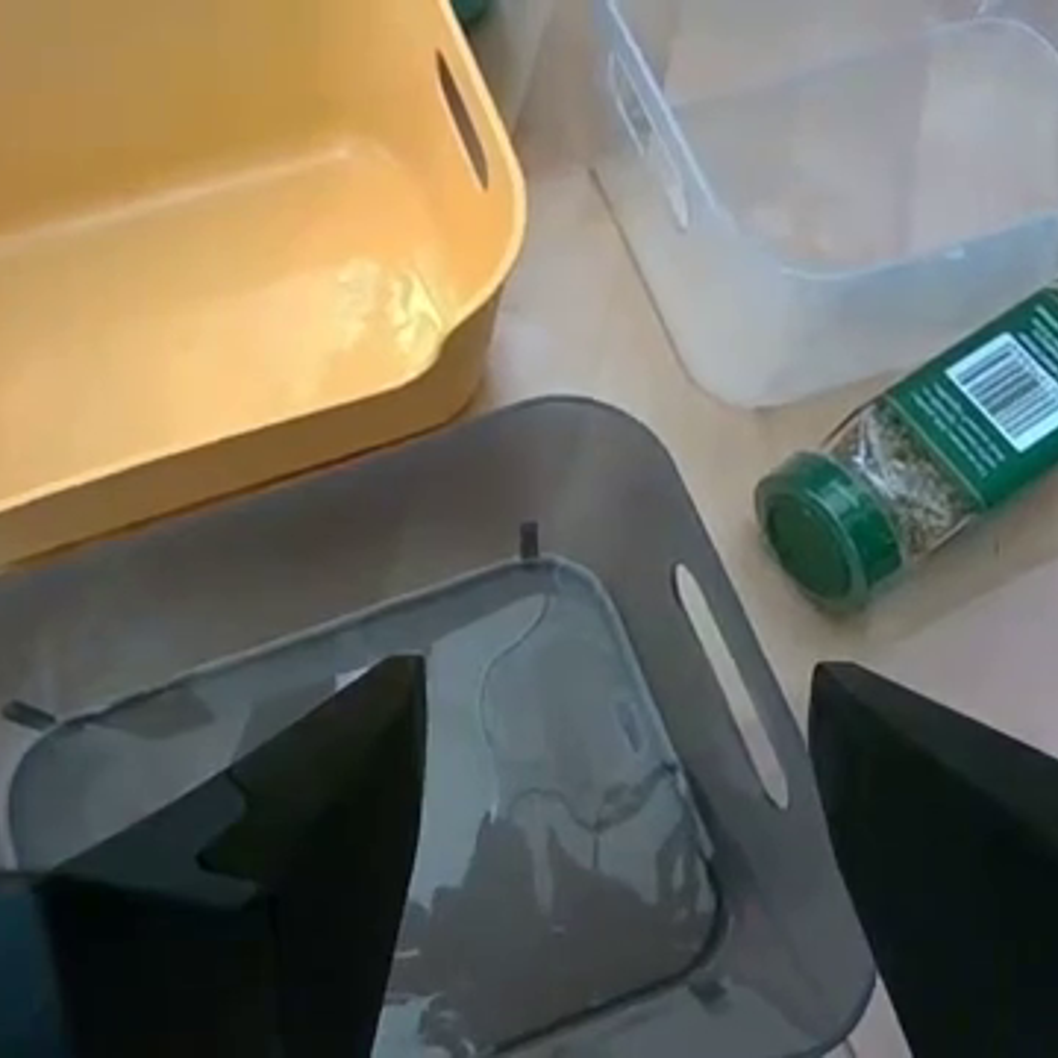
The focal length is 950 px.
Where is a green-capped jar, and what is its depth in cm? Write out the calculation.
Position in the image: (1033, 386)
Edges: (909, 378), (999, 505)
Apparent size = sqrt((999 - 909)**2 + (505 - 378)**2) = 156 px
Real size ~ 4.0 cm
Distance from the camera = focal length * real size / apparent size = 950 * 4.0 / 156 = 24.4 cm
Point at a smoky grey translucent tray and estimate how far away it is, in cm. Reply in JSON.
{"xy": [627, 924], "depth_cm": 24.6}
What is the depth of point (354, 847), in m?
0.08
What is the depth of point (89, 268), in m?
0.32
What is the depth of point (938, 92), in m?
0.34
